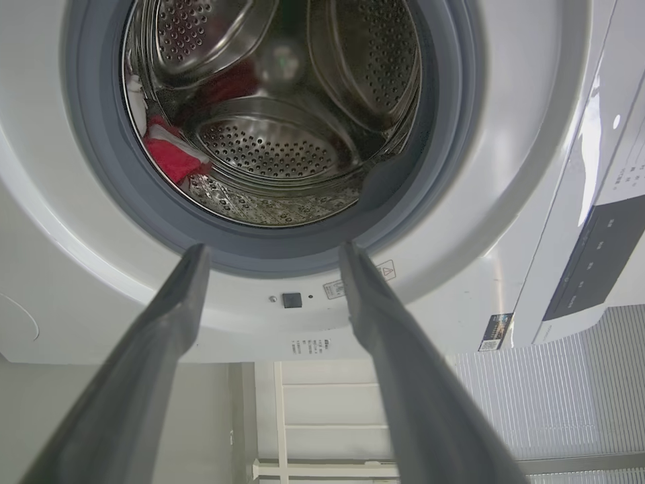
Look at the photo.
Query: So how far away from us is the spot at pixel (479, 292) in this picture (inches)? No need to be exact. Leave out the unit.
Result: 15
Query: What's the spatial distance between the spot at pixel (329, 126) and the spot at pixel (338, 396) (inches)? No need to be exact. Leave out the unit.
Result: 81
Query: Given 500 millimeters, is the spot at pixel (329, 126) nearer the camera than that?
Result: Nope.
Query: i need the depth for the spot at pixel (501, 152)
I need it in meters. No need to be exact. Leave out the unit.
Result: 0.30
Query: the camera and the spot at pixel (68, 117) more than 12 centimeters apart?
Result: Yep.
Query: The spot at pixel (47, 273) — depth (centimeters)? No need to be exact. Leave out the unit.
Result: 34
